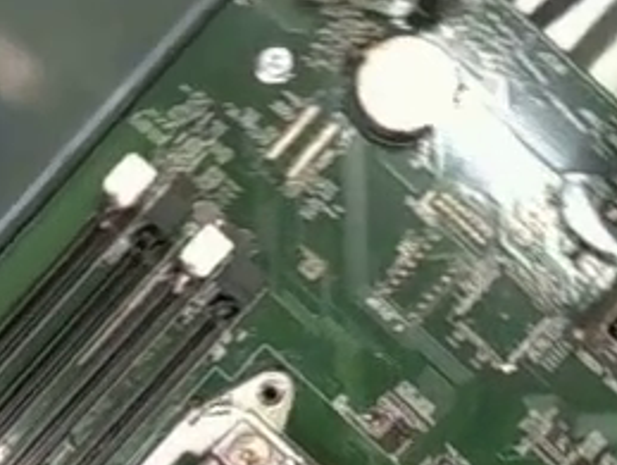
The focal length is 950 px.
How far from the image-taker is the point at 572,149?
21.3 cm

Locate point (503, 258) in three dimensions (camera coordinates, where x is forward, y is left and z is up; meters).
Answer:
(0.209, -0.042, -0.006)

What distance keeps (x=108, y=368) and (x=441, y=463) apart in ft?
0.245

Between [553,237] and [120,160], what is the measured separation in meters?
0.095

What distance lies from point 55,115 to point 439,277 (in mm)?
87

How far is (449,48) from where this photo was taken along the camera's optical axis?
0.699 ft

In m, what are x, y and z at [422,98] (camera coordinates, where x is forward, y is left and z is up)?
(0.205, -0.023, 0.027)

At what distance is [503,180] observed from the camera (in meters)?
0.211

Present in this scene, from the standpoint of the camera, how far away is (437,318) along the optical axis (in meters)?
0.206

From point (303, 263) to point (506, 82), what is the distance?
0.058m

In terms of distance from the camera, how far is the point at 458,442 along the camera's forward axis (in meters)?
0.203

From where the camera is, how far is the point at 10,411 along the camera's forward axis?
194mm

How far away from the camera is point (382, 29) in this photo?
212 millimetres

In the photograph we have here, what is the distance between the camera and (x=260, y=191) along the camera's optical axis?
206mm

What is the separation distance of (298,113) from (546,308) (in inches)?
2.67

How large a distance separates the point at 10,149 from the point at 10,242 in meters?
0.034

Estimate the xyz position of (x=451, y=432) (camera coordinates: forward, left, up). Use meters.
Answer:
(0.203, -0.031, -0.043)

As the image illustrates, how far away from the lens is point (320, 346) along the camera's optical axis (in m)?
0.203
